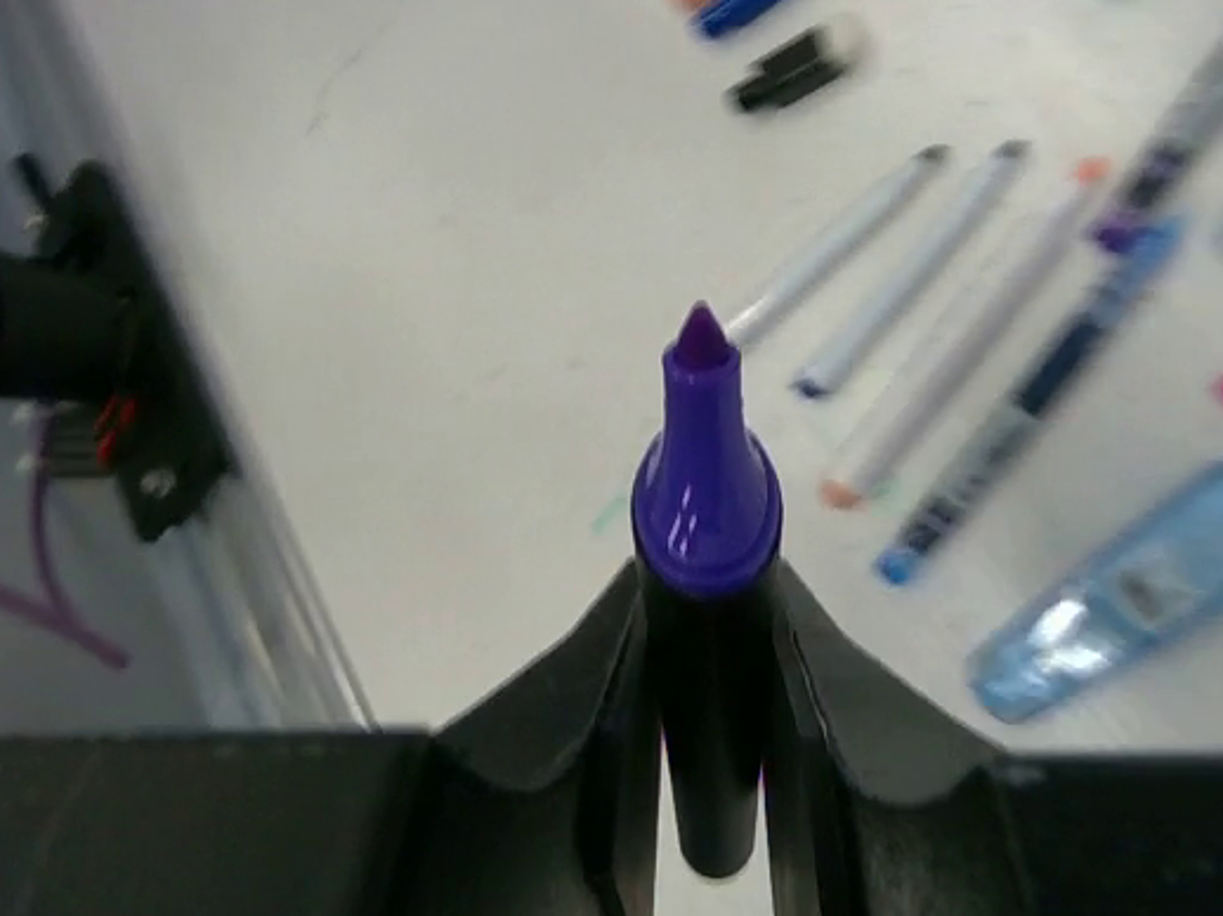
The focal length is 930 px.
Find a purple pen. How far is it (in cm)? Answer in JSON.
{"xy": [709, 511], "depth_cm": 9.3}
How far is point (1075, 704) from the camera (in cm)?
22.9
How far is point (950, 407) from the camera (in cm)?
24.6
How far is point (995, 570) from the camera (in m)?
0.240
